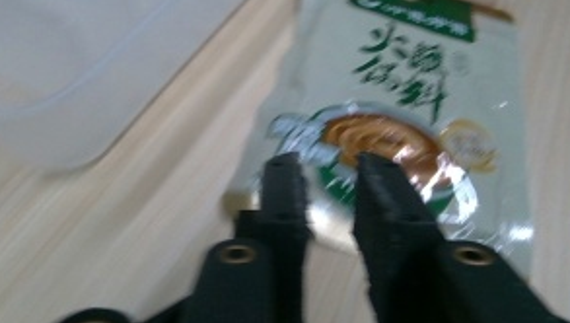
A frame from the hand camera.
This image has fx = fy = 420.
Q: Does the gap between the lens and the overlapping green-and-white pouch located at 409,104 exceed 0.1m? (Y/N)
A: Y
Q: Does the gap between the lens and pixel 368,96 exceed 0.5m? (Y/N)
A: N
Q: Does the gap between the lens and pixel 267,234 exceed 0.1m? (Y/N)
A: N
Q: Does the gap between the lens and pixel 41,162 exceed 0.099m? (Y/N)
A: Y
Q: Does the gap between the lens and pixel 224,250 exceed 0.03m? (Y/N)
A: Y
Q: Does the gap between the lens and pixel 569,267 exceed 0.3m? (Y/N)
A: N
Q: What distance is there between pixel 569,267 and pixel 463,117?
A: 0.078m
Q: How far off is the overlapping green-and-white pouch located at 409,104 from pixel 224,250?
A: 0.150m
